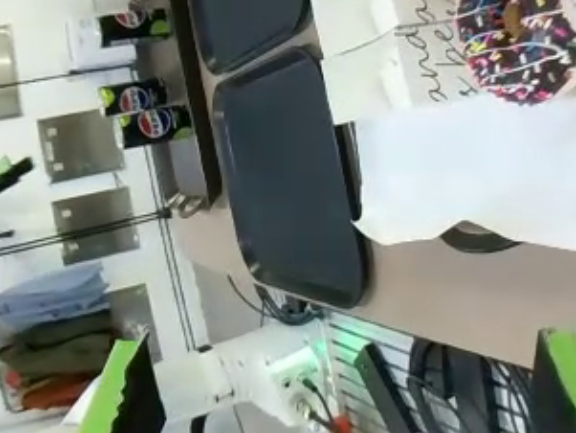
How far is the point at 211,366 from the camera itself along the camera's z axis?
1125mm

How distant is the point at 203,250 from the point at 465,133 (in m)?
0.76

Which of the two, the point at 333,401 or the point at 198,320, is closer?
the point at 333,401

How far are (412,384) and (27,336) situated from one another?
3.37m

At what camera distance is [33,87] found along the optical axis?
3.63 metres

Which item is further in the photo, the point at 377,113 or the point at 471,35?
the point at 377,113

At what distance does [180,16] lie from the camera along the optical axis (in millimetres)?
964

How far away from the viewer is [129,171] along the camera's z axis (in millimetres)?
3884

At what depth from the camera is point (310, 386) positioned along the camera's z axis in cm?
116.8

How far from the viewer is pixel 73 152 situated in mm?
3748

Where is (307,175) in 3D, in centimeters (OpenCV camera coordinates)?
(1.9, -4.2, 71.0)

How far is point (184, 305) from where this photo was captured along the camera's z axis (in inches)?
162.84

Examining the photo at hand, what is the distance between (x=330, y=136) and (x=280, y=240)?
204 mm

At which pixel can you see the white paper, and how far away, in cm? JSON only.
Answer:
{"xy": [515, 159], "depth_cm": 39.9}

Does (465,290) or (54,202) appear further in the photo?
(54,202)

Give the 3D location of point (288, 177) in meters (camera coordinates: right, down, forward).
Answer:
(0.000, -0.043, 0.760)

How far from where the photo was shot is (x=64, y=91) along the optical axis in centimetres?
368.6

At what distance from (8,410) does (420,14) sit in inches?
156.10
